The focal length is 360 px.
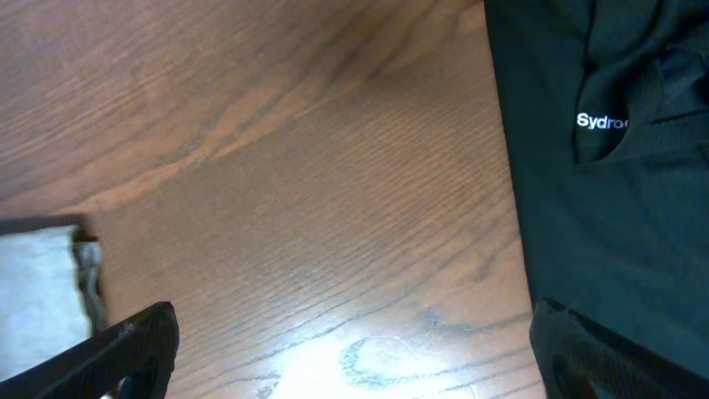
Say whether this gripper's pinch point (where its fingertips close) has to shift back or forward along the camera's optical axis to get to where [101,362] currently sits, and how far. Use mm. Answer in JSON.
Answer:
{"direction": "back", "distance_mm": 25}

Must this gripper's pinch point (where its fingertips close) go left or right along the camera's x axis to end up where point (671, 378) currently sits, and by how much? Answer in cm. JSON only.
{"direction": "right", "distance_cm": 5.2}

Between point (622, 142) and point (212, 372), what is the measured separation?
353 mm

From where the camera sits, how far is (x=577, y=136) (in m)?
0.266

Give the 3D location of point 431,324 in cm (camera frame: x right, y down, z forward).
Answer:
(6.3, 9.9, 28.0)

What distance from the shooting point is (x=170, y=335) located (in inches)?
3.71

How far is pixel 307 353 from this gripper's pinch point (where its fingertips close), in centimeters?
21.2

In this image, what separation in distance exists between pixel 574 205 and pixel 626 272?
0.204 feet

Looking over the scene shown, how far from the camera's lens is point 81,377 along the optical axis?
6.6 cm

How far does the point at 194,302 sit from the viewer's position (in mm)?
291

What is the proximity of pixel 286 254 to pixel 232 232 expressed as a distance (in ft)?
0.157

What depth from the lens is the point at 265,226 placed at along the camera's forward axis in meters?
0.289

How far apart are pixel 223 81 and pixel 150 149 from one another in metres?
0.083

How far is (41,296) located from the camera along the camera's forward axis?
29.6 cm

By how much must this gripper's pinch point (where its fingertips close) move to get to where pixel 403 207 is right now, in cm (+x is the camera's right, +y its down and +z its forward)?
(4.2, -2.7, 18.9)

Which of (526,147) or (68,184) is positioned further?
(68,184)

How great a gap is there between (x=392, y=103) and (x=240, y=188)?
0.459ft

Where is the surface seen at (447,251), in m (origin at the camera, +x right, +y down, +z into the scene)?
(0.075, 0.041, 0.281)

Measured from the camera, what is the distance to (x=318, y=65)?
29.0 cm

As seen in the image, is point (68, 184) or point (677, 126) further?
point (68, 184)

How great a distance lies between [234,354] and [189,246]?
0.094 meters

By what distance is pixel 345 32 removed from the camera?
29.0cm

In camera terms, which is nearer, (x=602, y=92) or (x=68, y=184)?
(x=602, y=92)

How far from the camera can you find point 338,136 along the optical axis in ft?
0.944

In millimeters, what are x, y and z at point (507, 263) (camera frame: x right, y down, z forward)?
(122, 51, 278)
